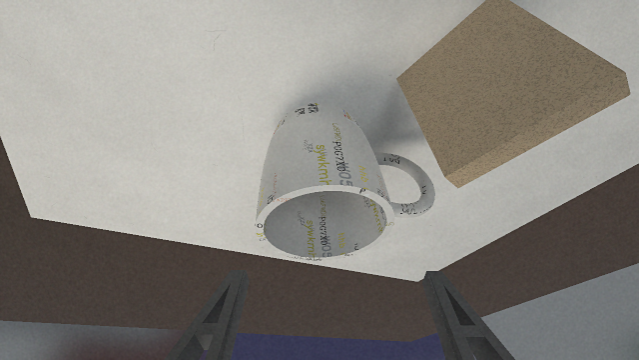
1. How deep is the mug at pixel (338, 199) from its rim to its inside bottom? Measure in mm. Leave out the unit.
79
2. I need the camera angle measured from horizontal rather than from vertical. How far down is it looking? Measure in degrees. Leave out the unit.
41
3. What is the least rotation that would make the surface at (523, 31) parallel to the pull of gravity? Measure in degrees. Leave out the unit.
0
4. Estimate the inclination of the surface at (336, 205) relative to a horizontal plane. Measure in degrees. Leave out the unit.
86
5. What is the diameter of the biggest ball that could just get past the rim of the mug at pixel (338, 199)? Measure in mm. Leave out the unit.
77
